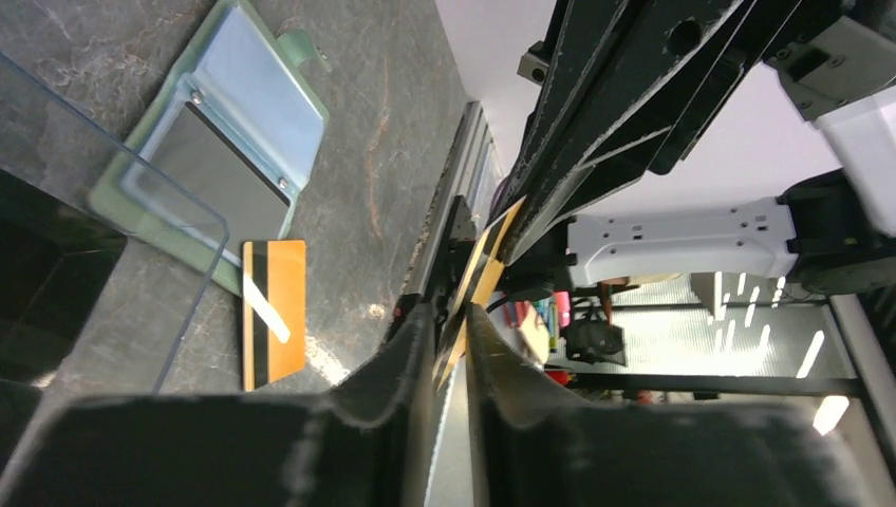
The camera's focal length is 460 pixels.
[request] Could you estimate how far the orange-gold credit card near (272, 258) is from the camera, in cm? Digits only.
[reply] 27.7
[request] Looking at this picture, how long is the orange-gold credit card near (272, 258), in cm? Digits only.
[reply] 8.5
